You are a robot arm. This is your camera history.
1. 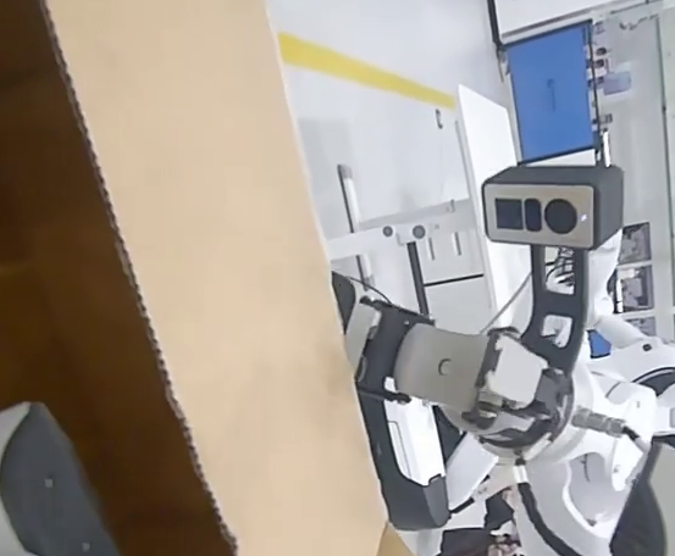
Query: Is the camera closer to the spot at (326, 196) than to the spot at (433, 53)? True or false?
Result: true
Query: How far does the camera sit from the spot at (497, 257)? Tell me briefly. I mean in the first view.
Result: Roughly 1.43m from the viewpoint.
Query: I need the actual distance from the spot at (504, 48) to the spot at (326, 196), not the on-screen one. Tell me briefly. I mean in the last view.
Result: That's roughly 4.68m.
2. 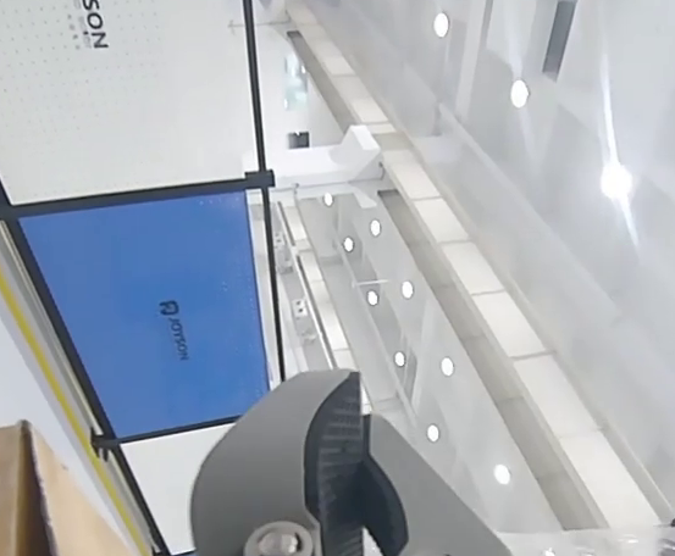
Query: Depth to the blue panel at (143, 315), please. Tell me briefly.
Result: The camera is 2.84m from the blue panel at (143, 315).
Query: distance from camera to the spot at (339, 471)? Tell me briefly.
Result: Depth: 0.10m.
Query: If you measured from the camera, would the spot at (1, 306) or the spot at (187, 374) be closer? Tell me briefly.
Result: Pretty sure it's the spot at (1, 306).
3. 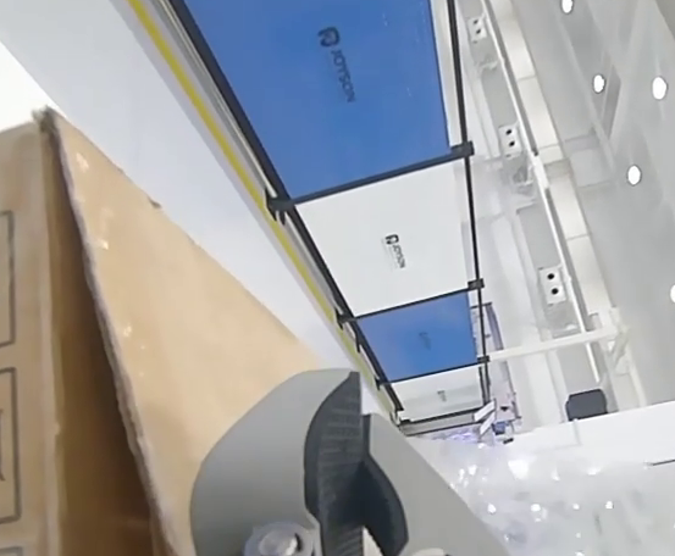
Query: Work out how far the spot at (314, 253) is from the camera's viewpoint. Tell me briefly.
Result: About 3.71m.
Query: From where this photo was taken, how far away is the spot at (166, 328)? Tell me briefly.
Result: I'd say 0.15m.
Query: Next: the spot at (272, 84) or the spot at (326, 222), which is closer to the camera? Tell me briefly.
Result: It looks like the spot at (272, 84) is nearer.
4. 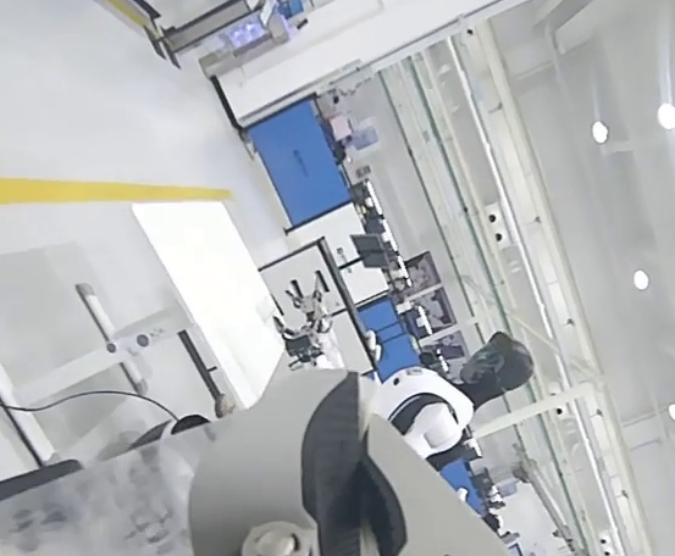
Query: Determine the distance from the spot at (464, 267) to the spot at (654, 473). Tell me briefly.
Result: Looks like 3.13m.
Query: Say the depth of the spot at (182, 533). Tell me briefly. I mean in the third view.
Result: Approximately 0.10m.
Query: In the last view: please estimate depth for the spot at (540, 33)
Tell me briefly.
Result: Around 6.08m.
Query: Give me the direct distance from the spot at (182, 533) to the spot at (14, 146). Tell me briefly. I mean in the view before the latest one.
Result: About 0.10m.
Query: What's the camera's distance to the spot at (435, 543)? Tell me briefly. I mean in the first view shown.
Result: 2.56m from the camera.
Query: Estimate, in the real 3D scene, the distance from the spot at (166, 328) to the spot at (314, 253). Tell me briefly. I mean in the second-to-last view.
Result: About 3.57m.
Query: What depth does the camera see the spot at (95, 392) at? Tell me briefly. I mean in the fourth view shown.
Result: Roughly 2.06m.
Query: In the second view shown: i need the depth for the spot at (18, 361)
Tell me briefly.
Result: 2.40m, roughly.
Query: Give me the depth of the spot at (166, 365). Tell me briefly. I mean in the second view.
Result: It's roughly 3.03m from the lens.
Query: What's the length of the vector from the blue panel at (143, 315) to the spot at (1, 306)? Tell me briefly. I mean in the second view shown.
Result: Roughly 0.62m.
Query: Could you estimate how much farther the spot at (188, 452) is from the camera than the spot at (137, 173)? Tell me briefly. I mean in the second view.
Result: About 0.87m.
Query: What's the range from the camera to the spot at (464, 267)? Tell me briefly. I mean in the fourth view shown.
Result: It's 6.74m away.
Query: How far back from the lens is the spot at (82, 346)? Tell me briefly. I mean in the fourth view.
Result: Roughly 2.18m from the viewpoint.
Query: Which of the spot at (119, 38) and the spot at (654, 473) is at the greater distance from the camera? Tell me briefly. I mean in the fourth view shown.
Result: My answer is the spot at (654, 473).
